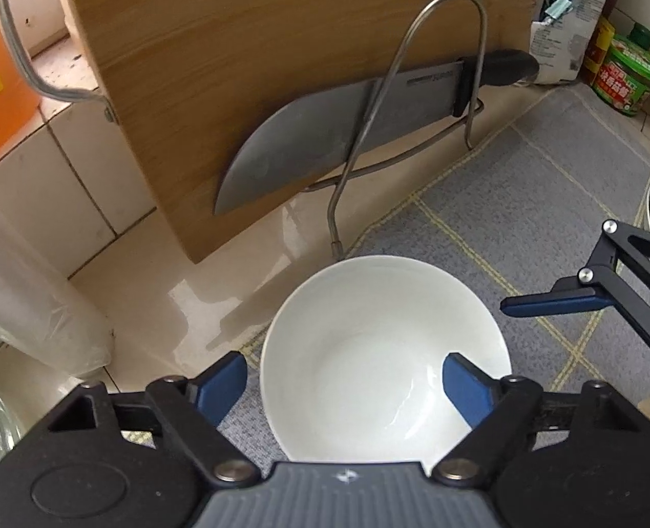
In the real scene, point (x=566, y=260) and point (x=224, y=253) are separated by 247 mm, point to point.
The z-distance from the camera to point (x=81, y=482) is 48 mm.
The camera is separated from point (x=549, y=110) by 335 mm.
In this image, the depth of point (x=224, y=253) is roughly 236 mm.
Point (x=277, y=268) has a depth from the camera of 232 mm.
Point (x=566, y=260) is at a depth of 248 mm.
